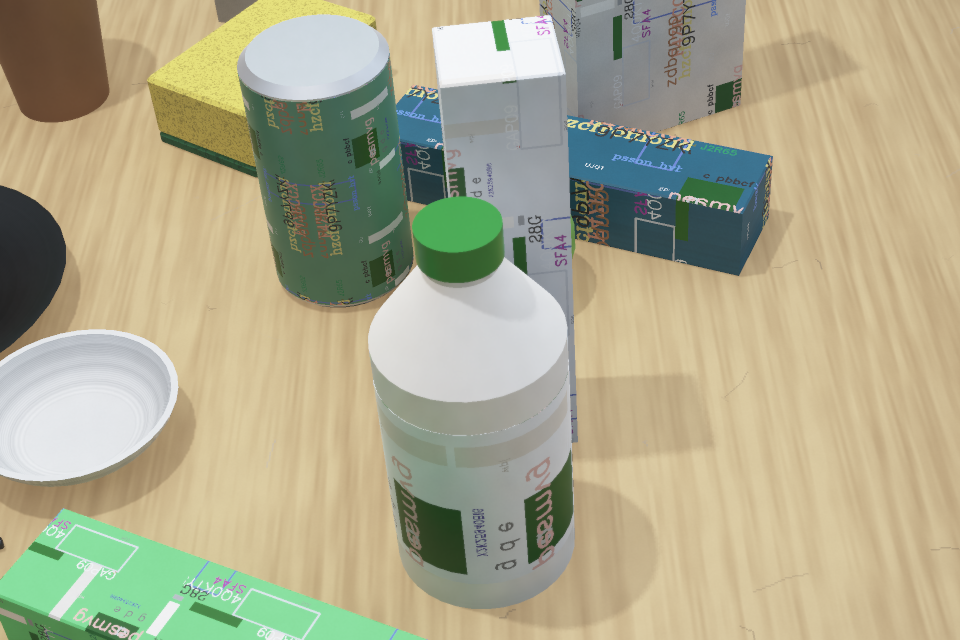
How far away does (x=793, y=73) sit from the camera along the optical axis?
0.86m

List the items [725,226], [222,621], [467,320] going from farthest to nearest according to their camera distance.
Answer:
1. [725,226]
2. [222,621]
3. [467,320]

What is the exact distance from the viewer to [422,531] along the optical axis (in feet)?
1.89

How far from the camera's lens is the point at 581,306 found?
0.72 m

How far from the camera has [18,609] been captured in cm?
57.0

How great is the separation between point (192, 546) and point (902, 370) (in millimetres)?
310

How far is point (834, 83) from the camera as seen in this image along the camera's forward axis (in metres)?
0.85

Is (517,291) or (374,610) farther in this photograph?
(374,610)

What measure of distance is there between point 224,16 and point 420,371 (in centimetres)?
47.2

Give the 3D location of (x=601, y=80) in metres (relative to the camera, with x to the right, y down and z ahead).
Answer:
(0.061, -0.120, 0.786)

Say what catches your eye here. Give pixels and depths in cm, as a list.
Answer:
- bowl (81,405): 68.9 cm
- can (328,158): 67.3 cm

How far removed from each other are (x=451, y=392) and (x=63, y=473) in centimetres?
21.7

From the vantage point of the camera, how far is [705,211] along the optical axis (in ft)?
2.35

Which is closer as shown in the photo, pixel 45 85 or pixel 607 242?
pixel 607 242

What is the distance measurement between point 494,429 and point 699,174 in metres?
0.24

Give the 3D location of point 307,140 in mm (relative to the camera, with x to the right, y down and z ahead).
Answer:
(-73, -76, 666)

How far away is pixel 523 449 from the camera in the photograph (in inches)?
21.44

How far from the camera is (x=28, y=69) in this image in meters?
0.84
